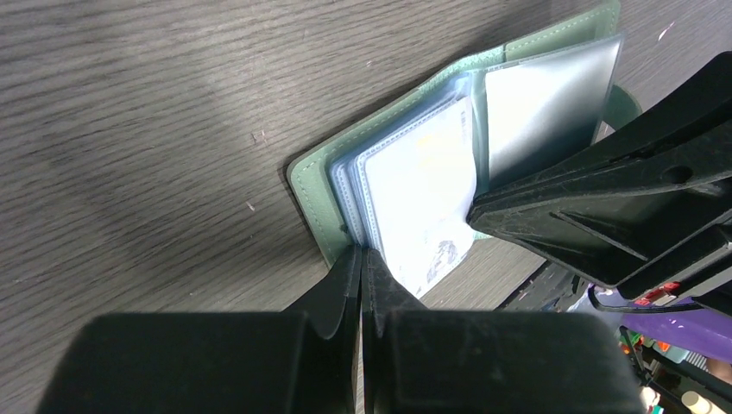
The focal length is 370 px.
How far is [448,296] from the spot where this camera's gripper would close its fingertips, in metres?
0.10

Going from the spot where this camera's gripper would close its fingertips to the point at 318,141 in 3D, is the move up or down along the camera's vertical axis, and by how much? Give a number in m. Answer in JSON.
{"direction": "up", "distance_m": 0.041}

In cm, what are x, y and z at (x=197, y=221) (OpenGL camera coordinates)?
(-4.9, -0.4, -10.8)

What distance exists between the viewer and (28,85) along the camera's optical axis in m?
0.07

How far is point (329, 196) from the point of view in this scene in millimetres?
132

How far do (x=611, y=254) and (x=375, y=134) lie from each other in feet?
0.44

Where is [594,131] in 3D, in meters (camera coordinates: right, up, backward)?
(0.113, 0.038, -0.183)

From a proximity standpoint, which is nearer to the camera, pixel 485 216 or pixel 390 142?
pixel 390 142

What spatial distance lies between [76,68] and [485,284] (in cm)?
23.9

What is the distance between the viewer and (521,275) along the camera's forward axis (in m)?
0.29

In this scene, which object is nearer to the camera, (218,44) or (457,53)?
(218,44)

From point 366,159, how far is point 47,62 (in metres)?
0.08

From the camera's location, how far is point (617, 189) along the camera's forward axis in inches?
5.85

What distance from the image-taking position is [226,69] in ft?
0.32

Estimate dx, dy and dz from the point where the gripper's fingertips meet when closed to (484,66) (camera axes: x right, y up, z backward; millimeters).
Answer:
(52, 76, -3)

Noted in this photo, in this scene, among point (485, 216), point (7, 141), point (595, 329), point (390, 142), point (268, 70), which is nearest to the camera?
point (595, 329)

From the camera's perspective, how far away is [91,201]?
0.294ft

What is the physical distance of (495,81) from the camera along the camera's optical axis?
0.15m

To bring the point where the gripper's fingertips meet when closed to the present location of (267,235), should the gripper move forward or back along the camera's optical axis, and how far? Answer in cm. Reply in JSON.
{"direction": "back", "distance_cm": 2.4}

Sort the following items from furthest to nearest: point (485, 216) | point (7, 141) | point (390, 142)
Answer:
point (485, 216), point (390, 142), point (7, 141)

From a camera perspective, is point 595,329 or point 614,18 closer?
point 595,329

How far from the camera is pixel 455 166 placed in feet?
0.52

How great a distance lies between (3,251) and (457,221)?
0.16m

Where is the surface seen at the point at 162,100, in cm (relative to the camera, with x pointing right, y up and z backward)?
(-5.0, 2.6, -9.1)

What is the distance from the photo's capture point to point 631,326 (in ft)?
2.24

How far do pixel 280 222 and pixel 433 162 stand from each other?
6.3cm

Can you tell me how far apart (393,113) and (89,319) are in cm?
11.3
